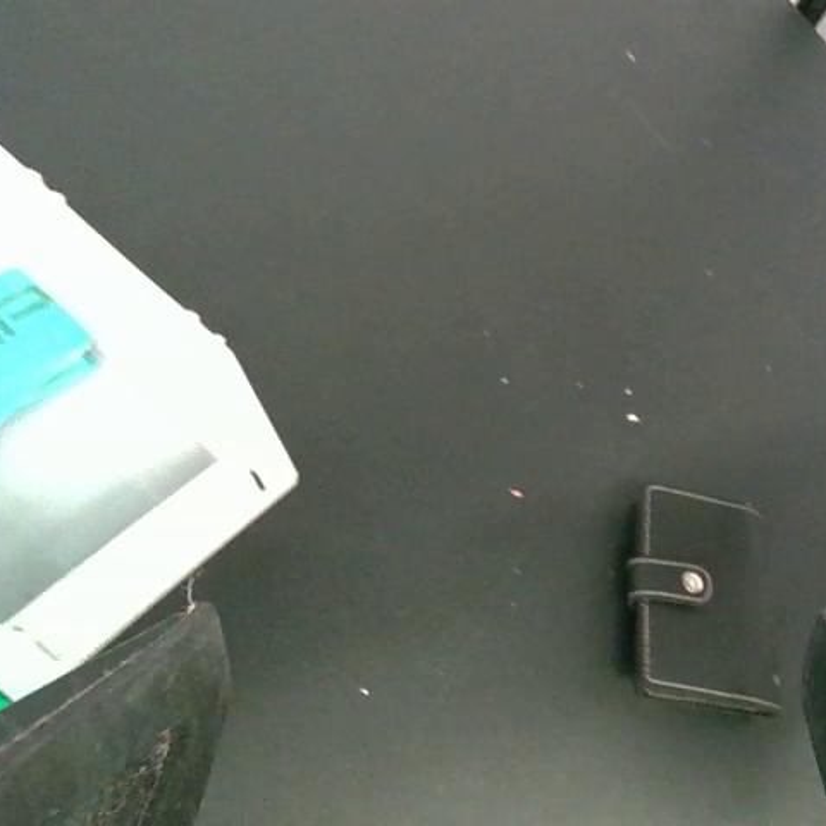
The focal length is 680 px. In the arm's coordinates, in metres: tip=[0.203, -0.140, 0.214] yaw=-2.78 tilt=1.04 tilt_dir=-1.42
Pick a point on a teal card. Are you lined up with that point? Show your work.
Teal card: at (12, 345)
Going straight down, the gripper lands at: (343, 767)
Gap right in the image ≈ -0.164 m
Gap up in the image ≈ 0.155 m
Image right, in the arm's axes = (cos(yaw), sin(yaw)) = (cos(-2.78), sin(-2.78)) = (-0.935, -0.354)
Image up, in the arm's axes = (-sin(yaw), cos(yaw)) = (0.354, -0.935)
Move = gap right · image right + gap up · image up = -0.164 · (-0.935, -0.354) + 0.155 · (0.354, -0.935) = (0.208, -0.087) m
Goal = tip + move = (0.203, -0.140) + (0.208, -0.087) = (0.411, -0.227) m
Length of the move = √(0.208² + (-0.087)²) = 0.225 m
Lined up (within 0.02 m)? 0.225 ≥ 0.02, so no
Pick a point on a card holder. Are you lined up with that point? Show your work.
Card holder: at (704, 599)
Going straight down, the gripper lands at: (343, 767)
Gap right in the image ≈ 0.158 m
Gap up in the image ≈ 0.076 m
Image right, in the arm's axes = (cos(yaw), sin(yaw)) = (cos(-2.78), sin(-2.78)) = (-0.935, -0.354)
Image up, in the arm's axes = (-sin(yaw), cos(yaw)) = (0.354, -0.935)
Move = gap right · image right + gap up · image up = 0.158 · (-0.935, -0.354) + 0.076 · (0.354, -0.935) = (-0.121, -0.127) m
Goal = tip + move = (0.203, -0.140) + (-0.121, -0.127) = (0.082, -0.267) m
Length of the move = √((-0.121)² + (-0.127)²) = 0.175 m
Lined up (within 0.02 m)? 0.175 ≥ 0.02, so no
